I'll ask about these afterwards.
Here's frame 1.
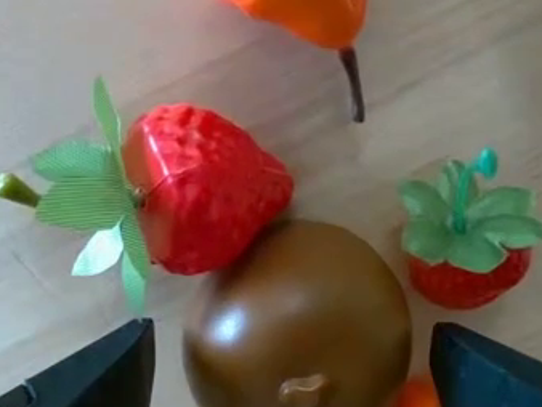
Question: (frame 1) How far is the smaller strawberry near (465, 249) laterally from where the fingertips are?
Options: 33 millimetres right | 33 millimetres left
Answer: 33 millimetres right

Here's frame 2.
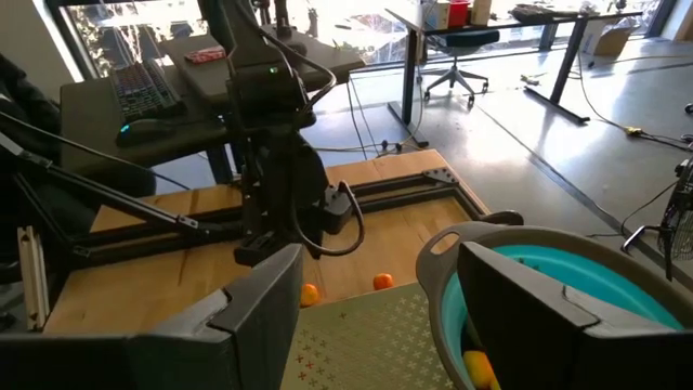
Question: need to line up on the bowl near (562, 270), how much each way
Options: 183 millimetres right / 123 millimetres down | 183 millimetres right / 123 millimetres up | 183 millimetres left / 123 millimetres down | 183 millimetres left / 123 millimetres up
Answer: 183 millimetres right / 123 millimetres down

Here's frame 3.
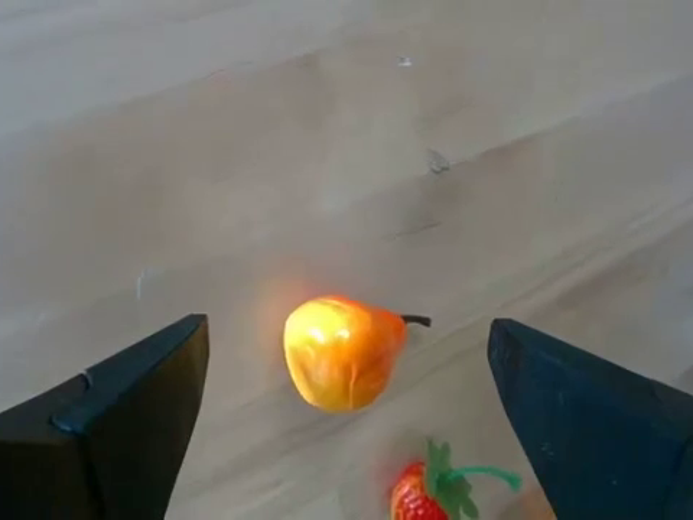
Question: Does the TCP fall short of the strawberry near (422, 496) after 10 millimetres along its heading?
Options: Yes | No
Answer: Yes

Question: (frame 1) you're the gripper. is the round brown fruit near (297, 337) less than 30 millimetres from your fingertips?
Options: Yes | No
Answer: Yes

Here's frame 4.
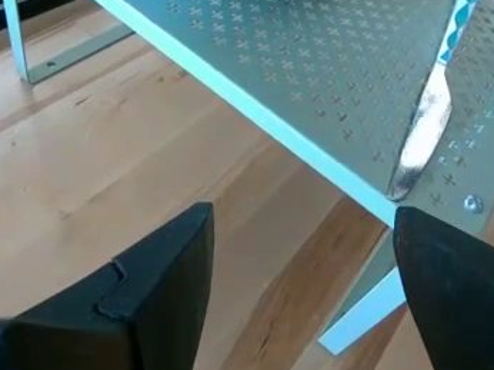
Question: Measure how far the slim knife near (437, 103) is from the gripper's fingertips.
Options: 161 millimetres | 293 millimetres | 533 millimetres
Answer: 161 millimetres

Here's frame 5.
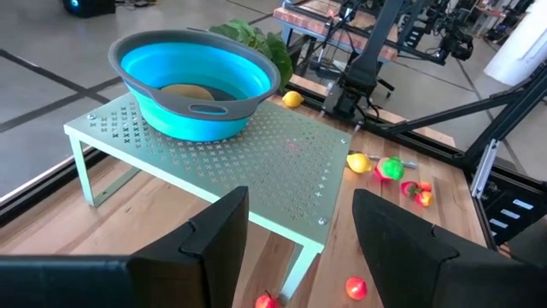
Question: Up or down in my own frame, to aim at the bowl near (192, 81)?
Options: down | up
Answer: up

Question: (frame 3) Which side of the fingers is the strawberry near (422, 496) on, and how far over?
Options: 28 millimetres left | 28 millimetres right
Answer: 28 millimetres right

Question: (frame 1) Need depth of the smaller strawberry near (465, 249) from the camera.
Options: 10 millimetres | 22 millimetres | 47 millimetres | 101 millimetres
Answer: 101 millimetres

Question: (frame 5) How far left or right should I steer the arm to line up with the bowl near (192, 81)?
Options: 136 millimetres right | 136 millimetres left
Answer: 136 millimetres left

